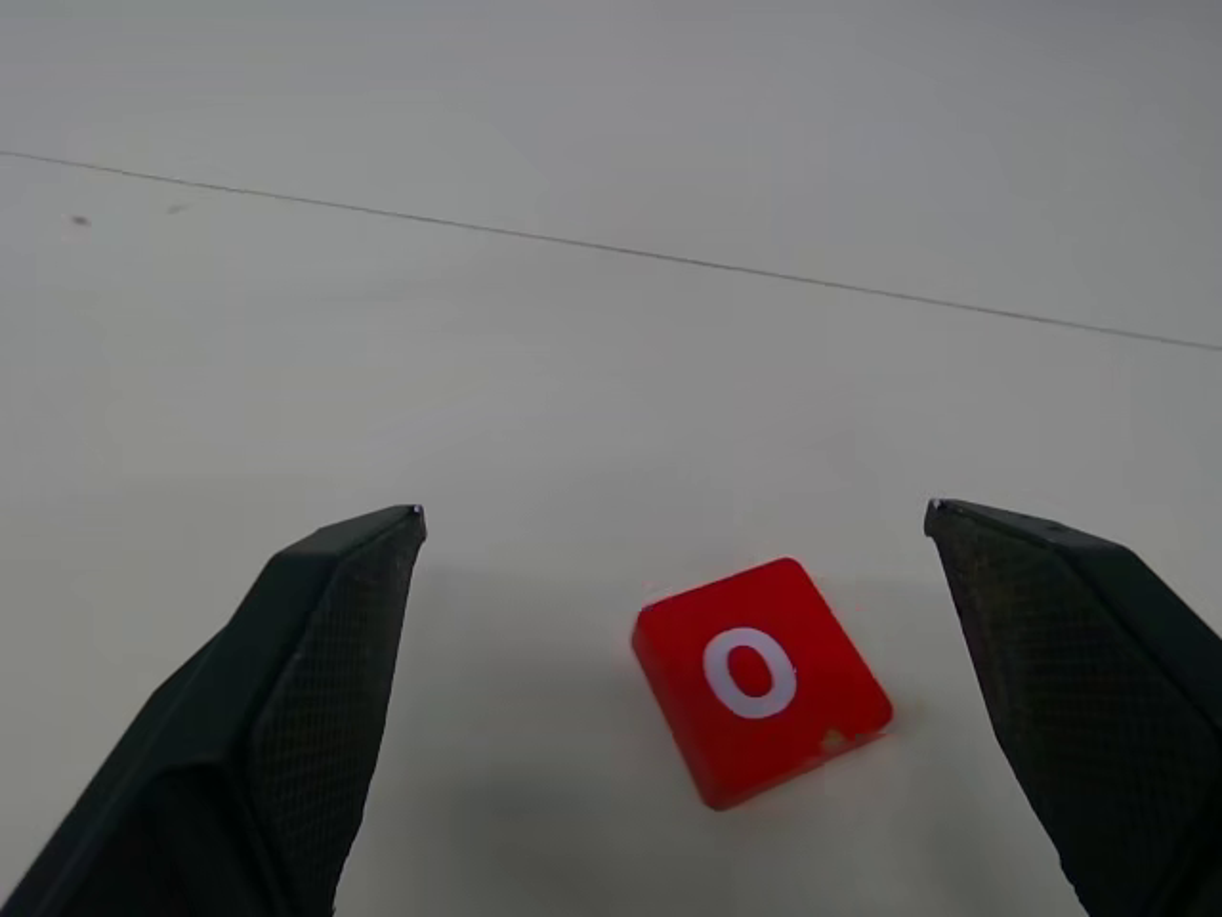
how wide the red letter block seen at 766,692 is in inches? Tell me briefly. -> 1.4 in or so.
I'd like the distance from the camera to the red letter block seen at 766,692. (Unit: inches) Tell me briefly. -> Somewhere near 5.0 in.
